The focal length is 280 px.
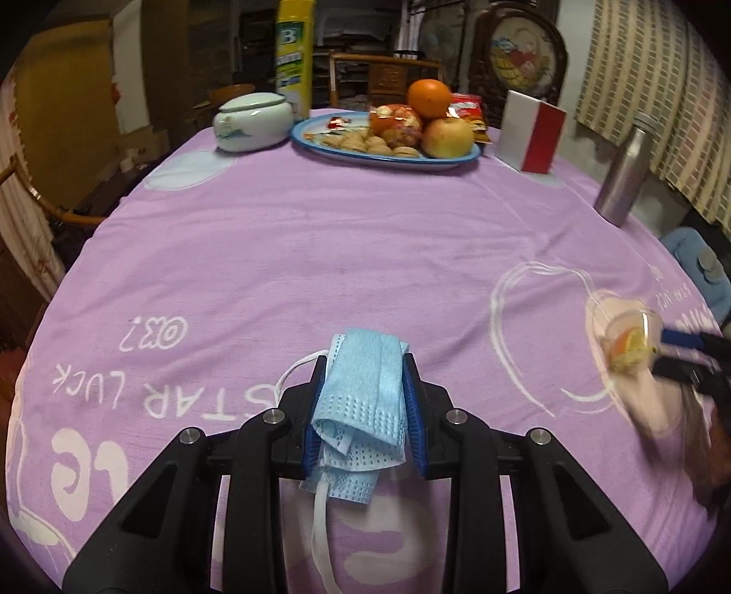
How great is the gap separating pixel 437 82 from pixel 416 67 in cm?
104.9

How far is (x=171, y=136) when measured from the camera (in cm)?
151.3

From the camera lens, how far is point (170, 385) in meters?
0.129

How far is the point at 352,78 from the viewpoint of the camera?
3351 mm

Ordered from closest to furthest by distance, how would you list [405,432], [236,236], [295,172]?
[405,432]
[236,236]
[295,172]

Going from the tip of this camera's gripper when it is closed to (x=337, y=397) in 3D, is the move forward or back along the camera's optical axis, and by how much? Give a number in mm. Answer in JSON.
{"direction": "back", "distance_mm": 43}

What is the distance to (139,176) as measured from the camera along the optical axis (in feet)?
4.066

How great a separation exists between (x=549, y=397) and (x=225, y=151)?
534 mm

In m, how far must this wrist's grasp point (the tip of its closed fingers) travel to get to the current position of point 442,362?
0.053

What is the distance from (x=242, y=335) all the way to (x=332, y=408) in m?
0.101

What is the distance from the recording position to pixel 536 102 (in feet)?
1.054

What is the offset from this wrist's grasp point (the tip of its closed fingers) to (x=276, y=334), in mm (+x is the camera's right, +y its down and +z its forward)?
(-54, -10, 32)

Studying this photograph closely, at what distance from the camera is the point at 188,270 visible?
7.67 inches

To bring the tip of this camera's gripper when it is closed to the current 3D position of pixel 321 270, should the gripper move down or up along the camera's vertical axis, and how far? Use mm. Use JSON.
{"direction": "up", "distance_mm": 51}

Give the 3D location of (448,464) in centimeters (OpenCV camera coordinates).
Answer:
(2.2, 4.5, 6.2)

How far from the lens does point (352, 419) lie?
81 millimetres

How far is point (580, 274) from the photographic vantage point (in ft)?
0.743

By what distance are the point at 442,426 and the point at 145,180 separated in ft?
1.619

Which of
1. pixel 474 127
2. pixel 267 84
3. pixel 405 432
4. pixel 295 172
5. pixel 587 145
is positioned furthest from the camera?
pixel 267 84

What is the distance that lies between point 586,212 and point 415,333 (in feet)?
1.326

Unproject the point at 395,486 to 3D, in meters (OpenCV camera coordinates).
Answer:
(0.014, 0.091, 0.110)

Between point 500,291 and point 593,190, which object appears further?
point 593,190

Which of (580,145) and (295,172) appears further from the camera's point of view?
(580,145)

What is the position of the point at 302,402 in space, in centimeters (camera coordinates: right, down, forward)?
(-2.1, 3.5, 8.5)

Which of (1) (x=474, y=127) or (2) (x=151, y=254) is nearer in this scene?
(2) (x=151, y=254)

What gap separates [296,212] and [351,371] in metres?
0.201

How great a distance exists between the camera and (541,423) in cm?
13.0
